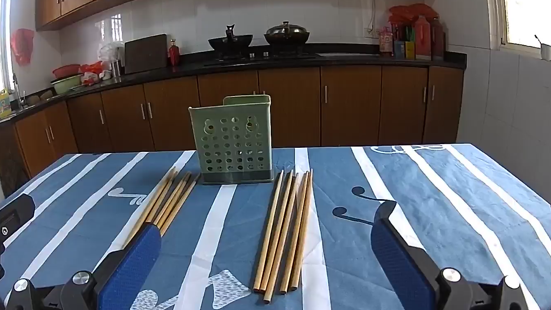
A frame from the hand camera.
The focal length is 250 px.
The width across the green perforated utensil holder at column 234, row 132 works out to 12.3 cm.
The wooden chopstick at column 277, row 191 has a depth from the camera of 39.5 cm.
